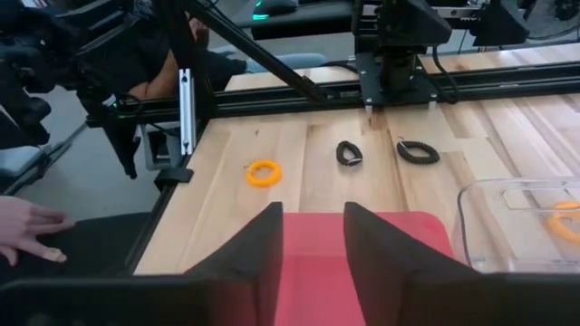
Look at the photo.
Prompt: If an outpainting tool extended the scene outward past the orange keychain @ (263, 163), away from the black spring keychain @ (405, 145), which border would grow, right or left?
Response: Left.

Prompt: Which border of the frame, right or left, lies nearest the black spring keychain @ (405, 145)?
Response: Right.

